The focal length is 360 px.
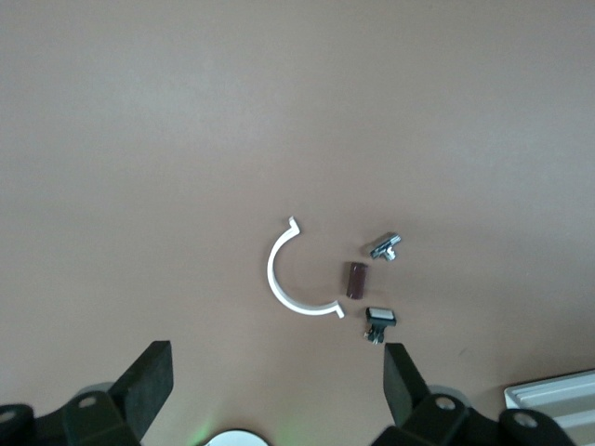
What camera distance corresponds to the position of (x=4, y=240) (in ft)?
2.106

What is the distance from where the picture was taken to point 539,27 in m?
0.565

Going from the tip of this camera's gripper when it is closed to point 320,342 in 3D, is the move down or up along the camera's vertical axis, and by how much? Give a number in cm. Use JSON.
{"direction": "down", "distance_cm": 15.4}

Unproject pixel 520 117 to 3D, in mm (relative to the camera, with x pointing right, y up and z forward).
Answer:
(364, 182, 592)

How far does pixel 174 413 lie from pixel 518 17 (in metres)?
0.928

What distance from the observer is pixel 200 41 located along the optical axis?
57.5 cm

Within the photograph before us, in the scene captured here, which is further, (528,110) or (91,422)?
(528,110)

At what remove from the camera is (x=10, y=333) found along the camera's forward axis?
67.7 centimetres

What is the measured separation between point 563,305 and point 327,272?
439 mm

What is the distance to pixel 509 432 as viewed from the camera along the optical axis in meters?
0.091

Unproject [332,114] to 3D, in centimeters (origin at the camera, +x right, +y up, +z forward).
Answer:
(5.3, 18.5, 59.5)

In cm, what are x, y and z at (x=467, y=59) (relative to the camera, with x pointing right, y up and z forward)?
(26.8, 27.1, 57.5)

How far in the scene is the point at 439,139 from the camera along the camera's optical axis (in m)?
0.600

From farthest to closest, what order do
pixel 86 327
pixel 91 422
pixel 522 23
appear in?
1. pixel 86 327
2. pixel 522 23
3. pixel 91 422

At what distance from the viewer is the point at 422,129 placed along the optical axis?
23.53 inches

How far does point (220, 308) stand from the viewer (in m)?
0.663

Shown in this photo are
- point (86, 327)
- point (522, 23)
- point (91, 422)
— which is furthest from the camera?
point (86, 327)

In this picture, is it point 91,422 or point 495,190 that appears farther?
point 495,190

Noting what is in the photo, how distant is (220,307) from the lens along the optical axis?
0.662 meters

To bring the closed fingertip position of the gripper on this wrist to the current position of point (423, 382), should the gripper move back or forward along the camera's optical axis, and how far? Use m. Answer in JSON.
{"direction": "back", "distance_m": 0.046}

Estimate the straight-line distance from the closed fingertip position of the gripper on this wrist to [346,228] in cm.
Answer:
48.0

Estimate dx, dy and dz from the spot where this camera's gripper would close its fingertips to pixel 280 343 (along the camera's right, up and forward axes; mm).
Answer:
(-27, -156, 511)

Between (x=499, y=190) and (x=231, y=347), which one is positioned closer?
(x=499, y=190)

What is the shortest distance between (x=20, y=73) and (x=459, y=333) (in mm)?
883

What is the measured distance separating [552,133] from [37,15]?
0.859 m

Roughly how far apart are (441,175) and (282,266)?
1.040 ft

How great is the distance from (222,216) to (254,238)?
6.6cm
